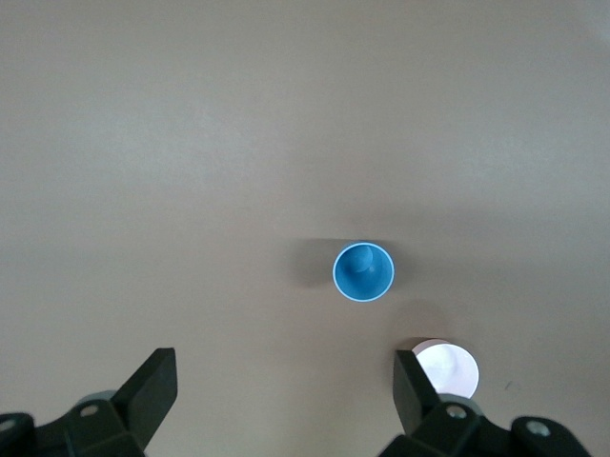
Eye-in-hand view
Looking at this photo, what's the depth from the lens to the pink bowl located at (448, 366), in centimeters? ~62.1 centimeters
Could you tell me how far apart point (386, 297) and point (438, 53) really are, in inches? ~15.6 inches
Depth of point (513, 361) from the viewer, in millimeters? ~636 millimeters
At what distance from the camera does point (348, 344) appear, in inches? ~24.8 inches
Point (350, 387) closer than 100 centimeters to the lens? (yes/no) Yes
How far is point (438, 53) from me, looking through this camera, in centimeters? ~56.7 centimeters
